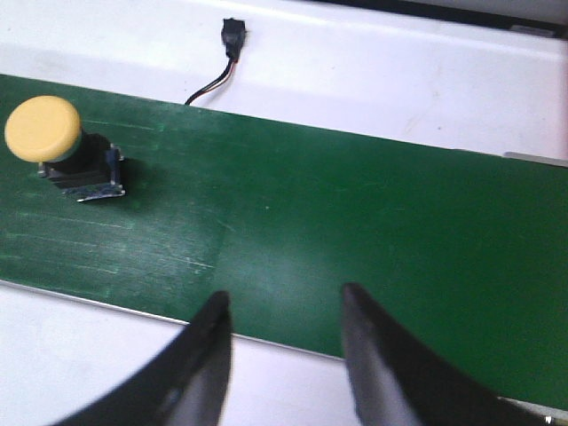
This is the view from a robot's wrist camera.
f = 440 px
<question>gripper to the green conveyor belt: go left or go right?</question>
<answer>left</answer>
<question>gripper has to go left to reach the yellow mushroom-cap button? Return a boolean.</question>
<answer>true</answer>
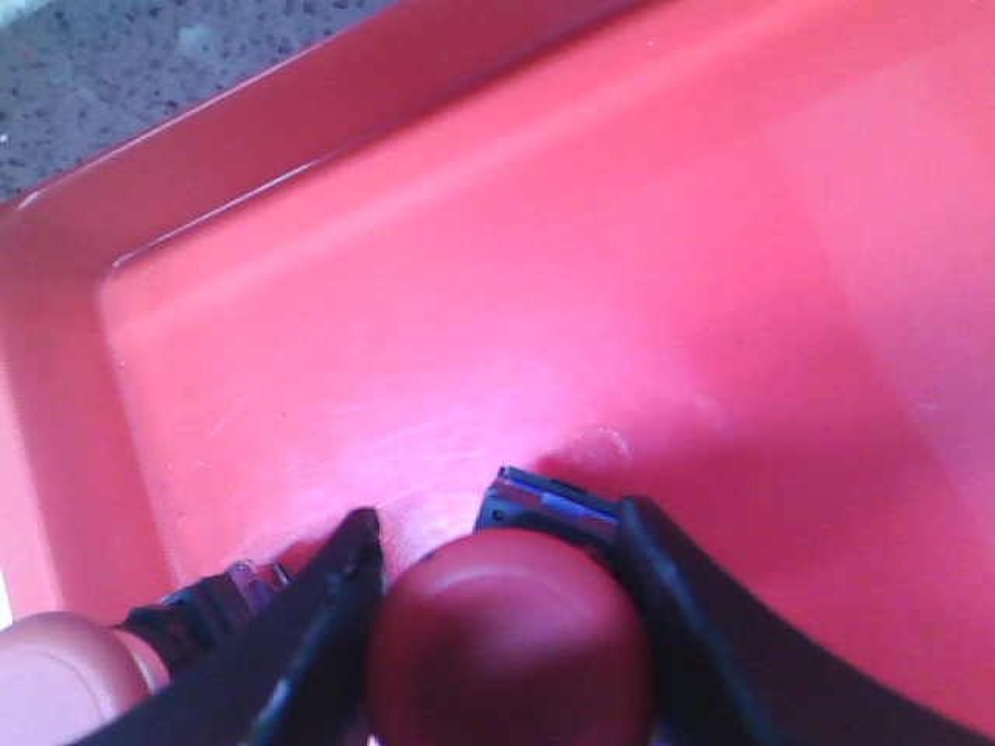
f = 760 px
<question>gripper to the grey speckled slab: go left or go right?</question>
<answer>left</answer>
